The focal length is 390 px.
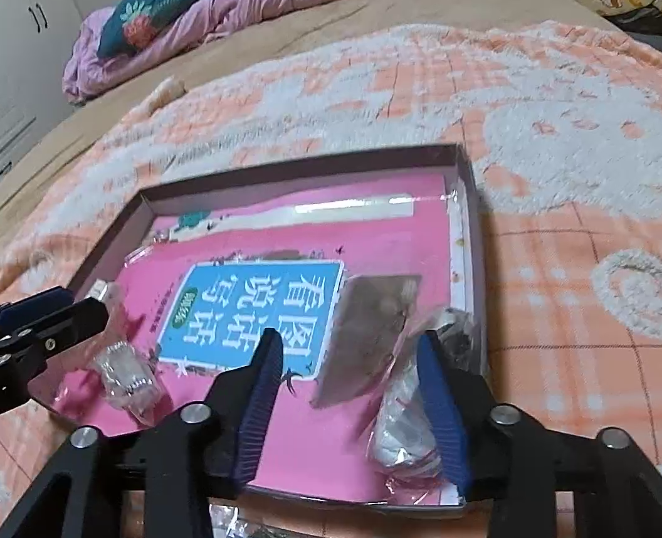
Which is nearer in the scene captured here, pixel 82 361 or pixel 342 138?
pixel 82 361

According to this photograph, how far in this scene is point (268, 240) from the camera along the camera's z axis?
286mm

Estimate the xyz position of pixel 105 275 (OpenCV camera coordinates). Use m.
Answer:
(-0.204, 0.009, 0.305)

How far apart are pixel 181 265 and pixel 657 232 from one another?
1.153 ft

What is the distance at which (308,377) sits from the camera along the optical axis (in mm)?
199

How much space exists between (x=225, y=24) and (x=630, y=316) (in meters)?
1.517

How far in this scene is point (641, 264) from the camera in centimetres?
17.4

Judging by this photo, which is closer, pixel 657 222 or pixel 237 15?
pixel 657 222

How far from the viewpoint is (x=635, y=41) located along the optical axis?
333 mm

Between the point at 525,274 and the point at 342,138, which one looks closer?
the point at 525,274

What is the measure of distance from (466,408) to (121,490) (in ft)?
0.264

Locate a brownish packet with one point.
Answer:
[366,335]

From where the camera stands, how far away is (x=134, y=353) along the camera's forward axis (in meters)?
0.229

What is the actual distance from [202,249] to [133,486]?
252 mm

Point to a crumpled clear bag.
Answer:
(407, 423)

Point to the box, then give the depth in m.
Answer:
(303, 166), 0.294 m

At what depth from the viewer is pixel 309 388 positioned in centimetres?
19.4

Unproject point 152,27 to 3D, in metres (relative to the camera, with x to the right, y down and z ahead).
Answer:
(-0.704, -0.909, 1.151)

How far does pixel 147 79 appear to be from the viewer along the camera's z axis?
1.123 m

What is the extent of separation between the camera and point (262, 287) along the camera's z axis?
250 millimetres
